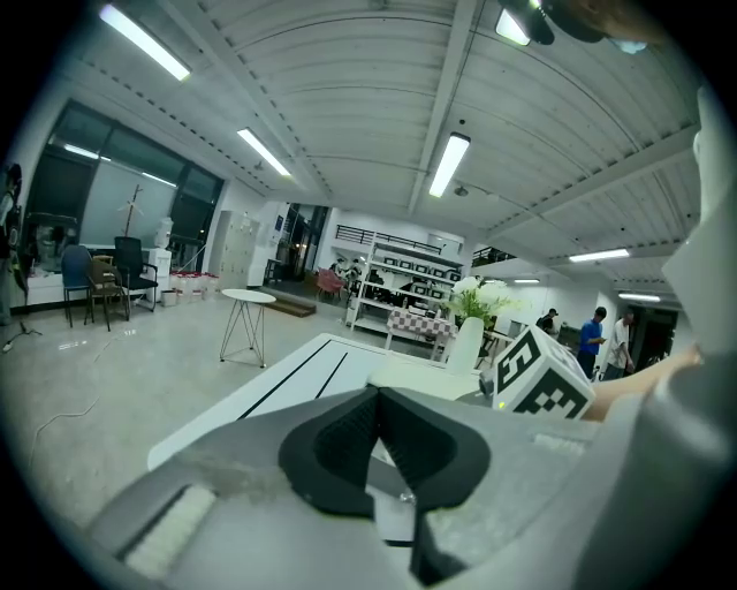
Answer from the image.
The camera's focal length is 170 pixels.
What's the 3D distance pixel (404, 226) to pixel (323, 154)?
2.62 meters.
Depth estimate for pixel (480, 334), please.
0.42 meters.
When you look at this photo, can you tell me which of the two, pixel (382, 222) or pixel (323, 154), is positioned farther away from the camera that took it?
Pixel (382, 222).
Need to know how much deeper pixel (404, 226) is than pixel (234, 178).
1.56 meters.
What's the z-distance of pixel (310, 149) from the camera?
2.09 meters.
